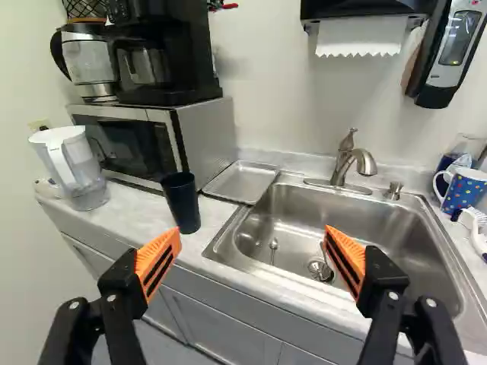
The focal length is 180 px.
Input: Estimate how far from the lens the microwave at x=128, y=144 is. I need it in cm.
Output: 62.8 centimeters
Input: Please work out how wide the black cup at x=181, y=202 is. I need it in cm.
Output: 7.6 centimeters
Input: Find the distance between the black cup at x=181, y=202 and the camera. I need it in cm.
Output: 47.5 centimeters
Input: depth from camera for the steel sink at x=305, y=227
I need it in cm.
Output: 80.5 centimeters
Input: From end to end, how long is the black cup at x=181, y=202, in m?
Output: 0.185 meters
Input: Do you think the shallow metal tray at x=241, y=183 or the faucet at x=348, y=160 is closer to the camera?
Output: the faucet
